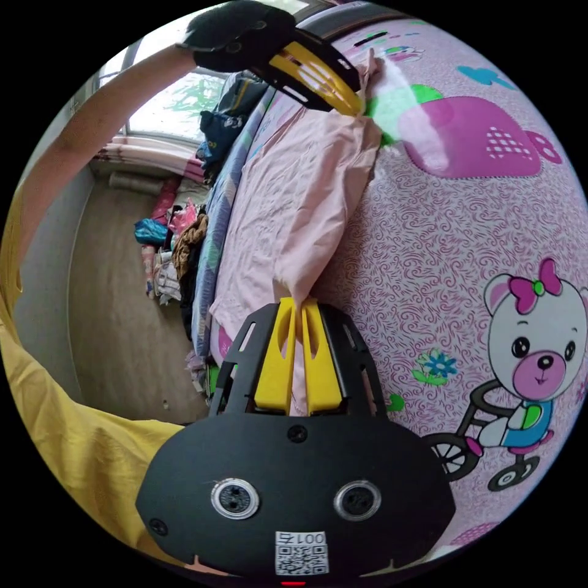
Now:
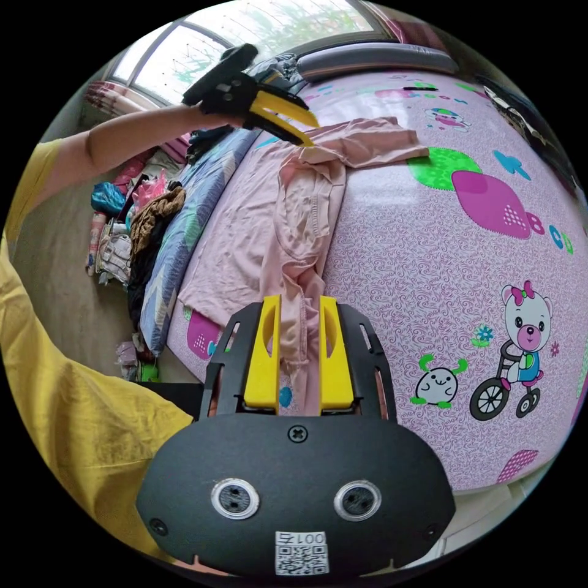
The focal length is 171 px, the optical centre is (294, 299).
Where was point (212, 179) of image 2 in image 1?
[218, 204]
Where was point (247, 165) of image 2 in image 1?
[242, 183]
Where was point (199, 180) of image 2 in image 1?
[214, 206]
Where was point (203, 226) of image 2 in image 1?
[220, 249]
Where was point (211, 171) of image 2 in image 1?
[218, 196]
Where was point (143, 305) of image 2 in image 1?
[191, 320]
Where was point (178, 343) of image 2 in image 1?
[215, 348]
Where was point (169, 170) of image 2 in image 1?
[200, 194]
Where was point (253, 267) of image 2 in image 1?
[242, 285]
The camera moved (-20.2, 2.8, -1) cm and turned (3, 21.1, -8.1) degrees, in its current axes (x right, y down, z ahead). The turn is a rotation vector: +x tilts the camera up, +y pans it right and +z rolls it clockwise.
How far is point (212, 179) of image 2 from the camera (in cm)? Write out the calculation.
Match in image 1: (218, 204)
Lens distortion: too large to triangulate
Depth ≈ 62.7 cm
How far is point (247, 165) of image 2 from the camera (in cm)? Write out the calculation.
Match in image 1: (242, 183)
Lens distortion: too large to triangulate
Depth ≈ 60.9 cm
